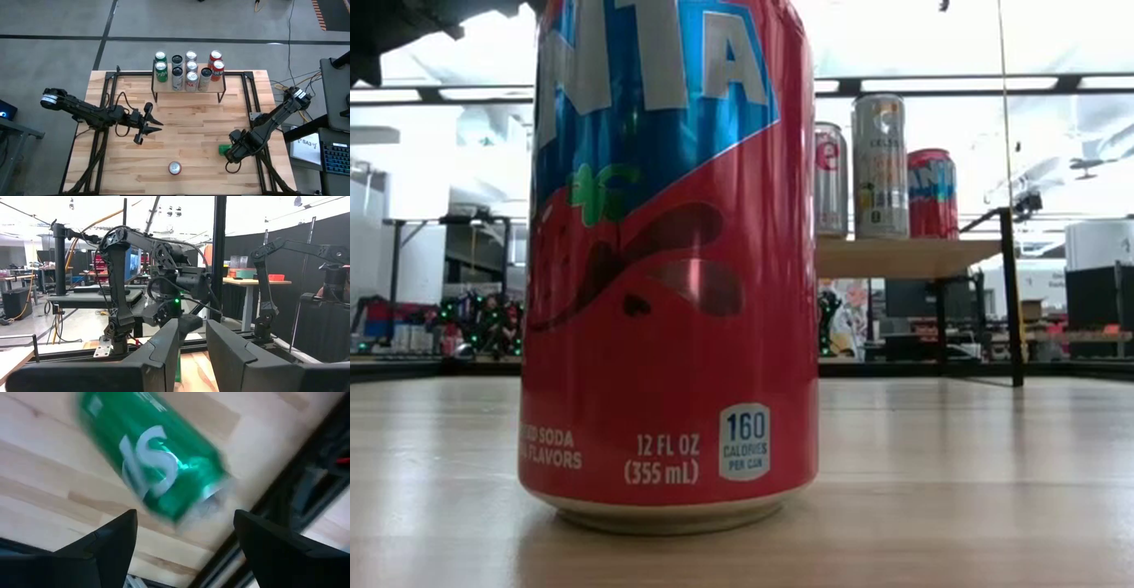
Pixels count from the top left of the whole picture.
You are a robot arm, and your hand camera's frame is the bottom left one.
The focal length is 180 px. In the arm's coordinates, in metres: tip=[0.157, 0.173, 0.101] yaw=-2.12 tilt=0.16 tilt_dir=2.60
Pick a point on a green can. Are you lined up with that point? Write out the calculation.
Green can: at (155, 463)
Where the gripper would land: (183, 458)
Error right in the image ≈ -0.021 m
Error up in the image ≈ 0.033 m (measured parallel to the ground, though from here the point appears below the landing spot)
Image right, in the arm's axes = (cos(yaw), sin(yaw)) = (cos(-2.12), sin(-2.12)) = (-0.522, -0.853)
Image up, in the arm's axes = (-sin(yaw), cos(yaw)) = (0.853, -0.522)
Move = error right * image right + error up * image up = -0.021 * (-0.522, -0.853) + 0.033 * (0.853, -0.522) = (0.039, 0.001) m
New position = tip + move = (0.157, 0.173) + (0.039, 0.001) = (0.196, 0.174) m
Length of the move = sqrt(0.039^2 + 0.001^2) = 0.039 m
Lined up (within 0.02 m)? 0.039 >= 0.02, so no
